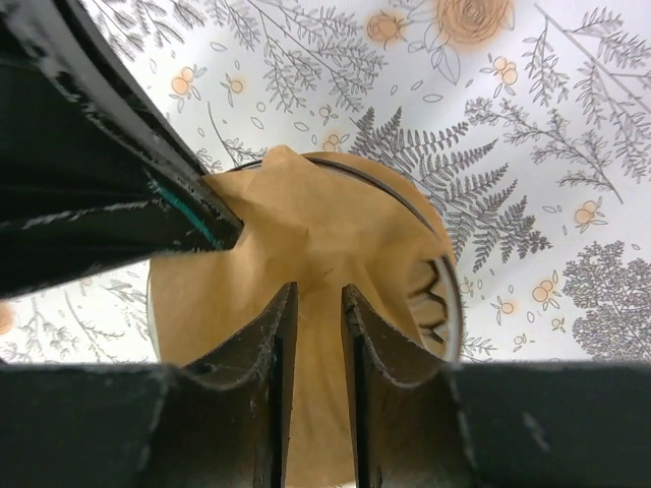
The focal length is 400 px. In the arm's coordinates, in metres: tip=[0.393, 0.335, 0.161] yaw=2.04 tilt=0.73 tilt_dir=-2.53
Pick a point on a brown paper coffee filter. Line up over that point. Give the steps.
Brown paper coffee filter: at (323, 231)
Where the gripper would land: (319, 289)
Error right in the image ≈ 0.003 m
Error up in the image ≈ 0.023 m
Image right, in the arm's axes = (cos(yaw), sin(yaw)) = (cos(2.04), sin(2.04)) = (-0.452, 0.892)
Image up, in the arm's axes = (-sin(yaw), cos(yaw)) = (-0.892, -0.452)
Move = error right × image right + error up × image up = 0.003 × (-0.452, 0.892) + 0.023 × (-0.892, -0.452) = (-0.022, -0.008) m
Goal = tip + move = (0.393, 0.335) + (-0.022, -0.008) = (0.371, 0.327) m
Length of the move = √((-0.022)² + (-0.008)²) = 0.023 m
Lined up before moving (within 0.02 m)? 0.023 ≥ 0.02, so no
